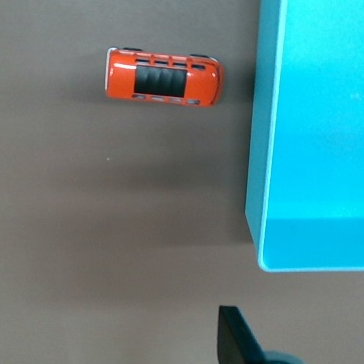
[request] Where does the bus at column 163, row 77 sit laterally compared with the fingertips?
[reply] 4.3 cm right
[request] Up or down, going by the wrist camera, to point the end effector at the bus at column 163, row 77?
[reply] up
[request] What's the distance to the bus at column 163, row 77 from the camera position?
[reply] approx. 38.4 cm
